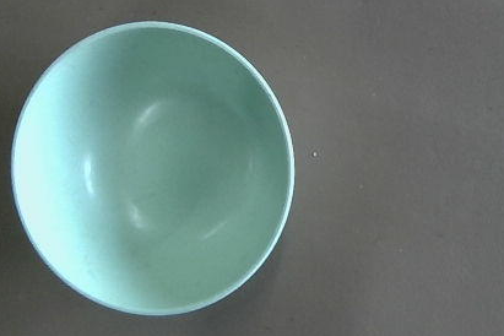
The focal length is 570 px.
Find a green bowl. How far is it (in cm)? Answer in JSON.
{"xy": [153, 156], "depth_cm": 30.2}
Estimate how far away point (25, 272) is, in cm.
32.7
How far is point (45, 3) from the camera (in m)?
0.321
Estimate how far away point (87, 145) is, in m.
0.291
